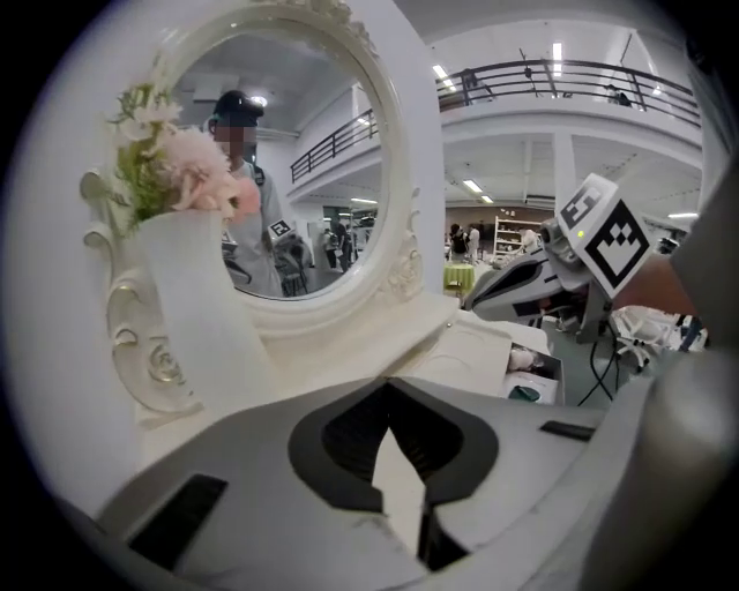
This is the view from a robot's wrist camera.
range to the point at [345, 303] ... 321mm
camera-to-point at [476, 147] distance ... 2005mm
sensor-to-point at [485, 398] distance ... 65mm
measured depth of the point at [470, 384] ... 234mm
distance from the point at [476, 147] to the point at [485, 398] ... 3265mm
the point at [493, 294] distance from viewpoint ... 180mm
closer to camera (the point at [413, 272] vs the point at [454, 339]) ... The point at [454, 339]
